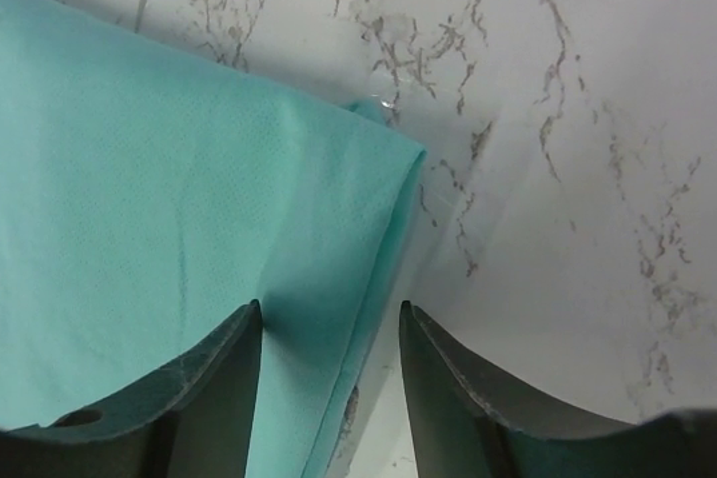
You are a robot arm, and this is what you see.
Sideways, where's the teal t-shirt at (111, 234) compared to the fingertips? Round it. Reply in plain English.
Estimate: 7 centimeters to the left.
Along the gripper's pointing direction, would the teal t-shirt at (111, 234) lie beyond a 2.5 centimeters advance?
Yes
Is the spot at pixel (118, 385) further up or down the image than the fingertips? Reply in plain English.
In the image, the spot at pixel (118, 385) appears further down.
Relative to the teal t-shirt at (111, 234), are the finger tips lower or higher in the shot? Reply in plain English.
In the shot, the finger tips appear lower than the teal t-shirt at (111, 234).
